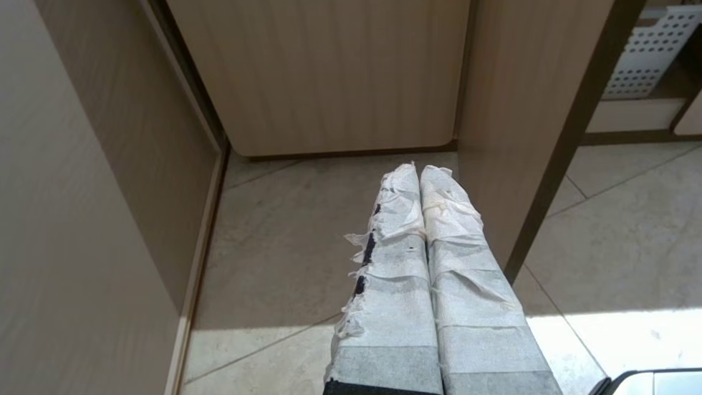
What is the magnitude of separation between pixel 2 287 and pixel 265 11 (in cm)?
45.3

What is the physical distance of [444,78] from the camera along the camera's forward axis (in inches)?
29.68

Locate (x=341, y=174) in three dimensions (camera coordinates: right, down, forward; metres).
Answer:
(-0.017, -0.045, 0.932)

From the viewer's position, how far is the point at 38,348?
0.452 metres

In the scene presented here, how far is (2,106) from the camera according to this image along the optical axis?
1.396 ft

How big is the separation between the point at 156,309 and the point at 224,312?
128 mm

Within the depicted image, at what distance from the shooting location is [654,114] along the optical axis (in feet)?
2.784

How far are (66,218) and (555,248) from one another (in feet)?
2.384

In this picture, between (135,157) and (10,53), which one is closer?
(10,53)

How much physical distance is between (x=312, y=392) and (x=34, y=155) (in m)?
0.477

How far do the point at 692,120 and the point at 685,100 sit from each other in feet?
0.146

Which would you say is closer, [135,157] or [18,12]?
[18,12]

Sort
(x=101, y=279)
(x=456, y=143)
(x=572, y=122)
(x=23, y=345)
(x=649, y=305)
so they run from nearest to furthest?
(x=572, y=122) < (x=23, y=345) < (x=101, y=279) < (x=649, y=305) < (x=456, y=143)

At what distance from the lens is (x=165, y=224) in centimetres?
71.7

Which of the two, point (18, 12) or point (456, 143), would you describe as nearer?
point (18, 12)

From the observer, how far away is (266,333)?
757 mm

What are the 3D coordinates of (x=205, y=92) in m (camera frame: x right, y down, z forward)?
(-0.258, -0.186, 0.851)

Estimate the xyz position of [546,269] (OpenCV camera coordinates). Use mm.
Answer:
(339, 125, 777)

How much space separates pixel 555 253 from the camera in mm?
793

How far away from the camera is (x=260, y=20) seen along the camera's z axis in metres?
0.673

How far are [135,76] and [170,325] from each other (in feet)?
1.202

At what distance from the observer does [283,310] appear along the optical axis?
0.779 m

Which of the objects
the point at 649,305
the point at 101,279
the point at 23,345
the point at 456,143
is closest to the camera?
the point at 23,345
